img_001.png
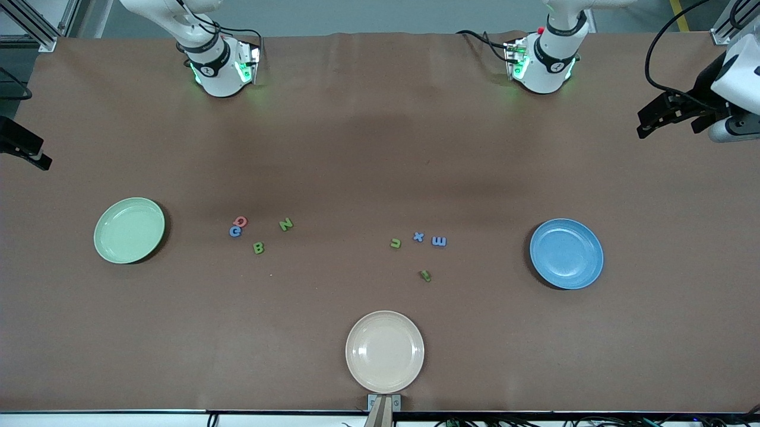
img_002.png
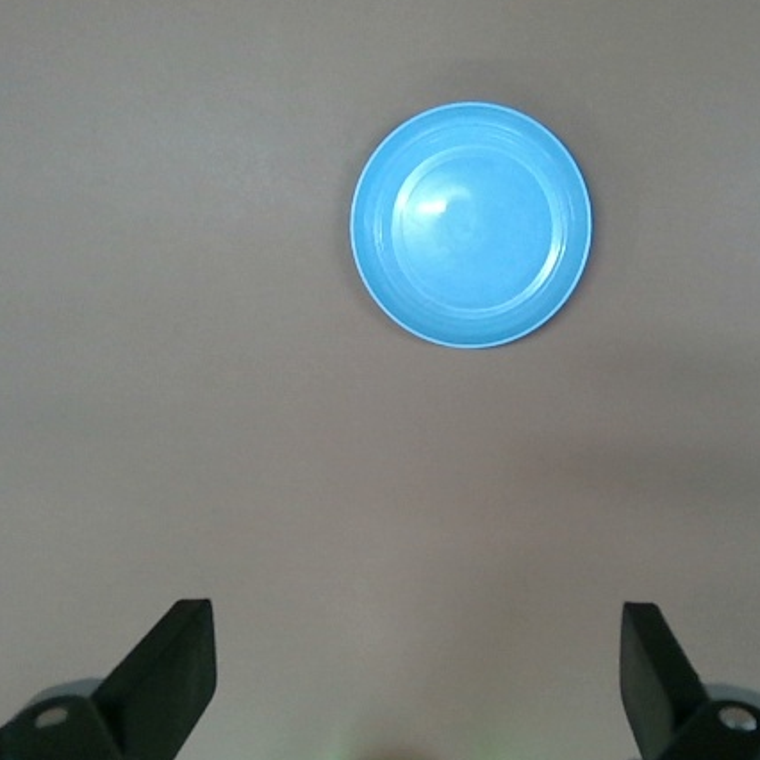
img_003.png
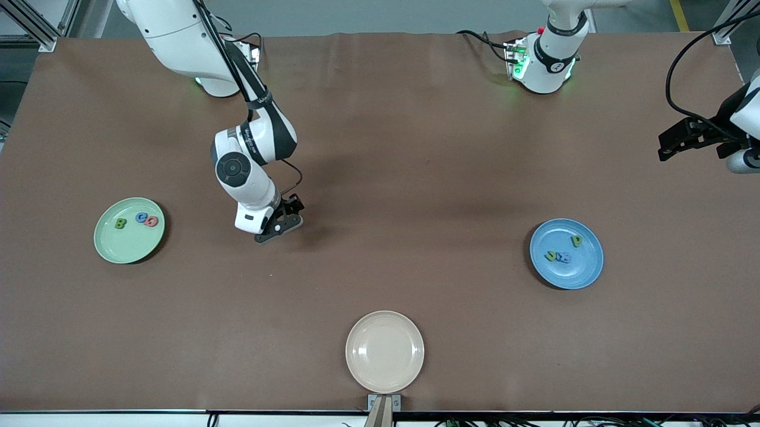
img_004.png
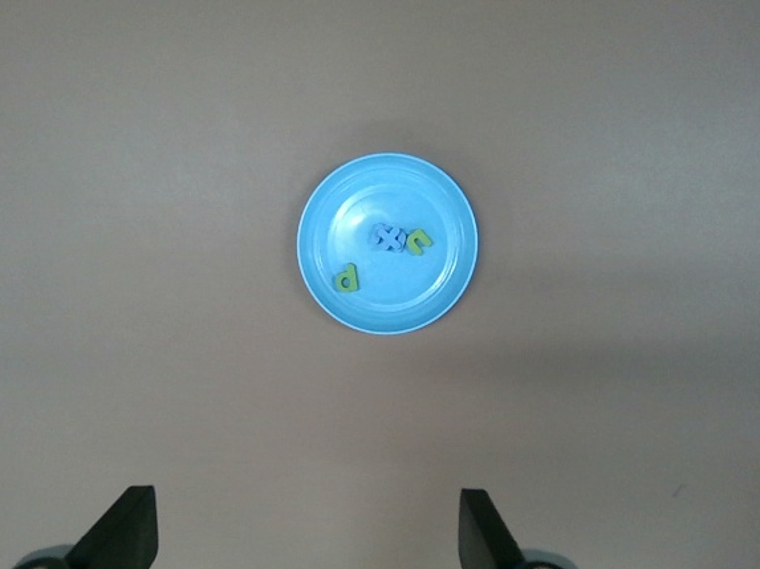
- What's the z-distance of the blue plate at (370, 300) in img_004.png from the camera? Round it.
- 60 centimetres.
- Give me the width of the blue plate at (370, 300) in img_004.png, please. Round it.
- 20 centimetres.
